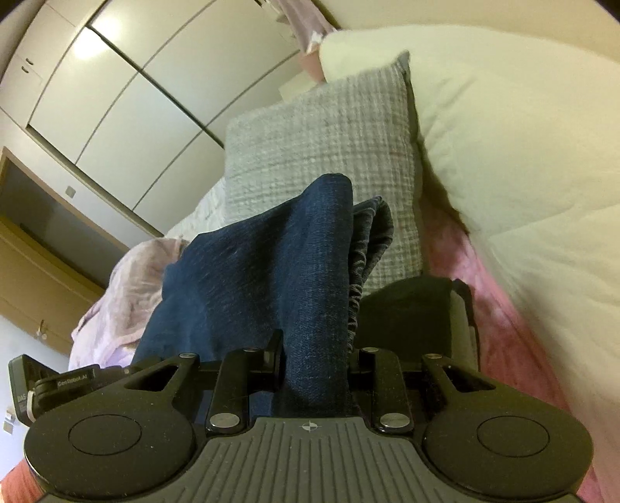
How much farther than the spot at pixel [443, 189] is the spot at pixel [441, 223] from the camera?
Estimated 6 cm.
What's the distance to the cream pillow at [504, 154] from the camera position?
I'd say 20 cm.
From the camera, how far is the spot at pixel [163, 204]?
The spot at pixel [163, 204] sits about 182 cm away.
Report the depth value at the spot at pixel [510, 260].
Roughly 25 cm from the viewpoint.
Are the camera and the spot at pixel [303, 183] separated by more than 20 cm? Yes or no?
yes
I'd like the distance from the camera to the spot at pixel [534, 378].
It's roughly 24 cm from the lens.
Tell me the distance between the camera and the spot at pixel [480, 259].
37 cm, roughly.
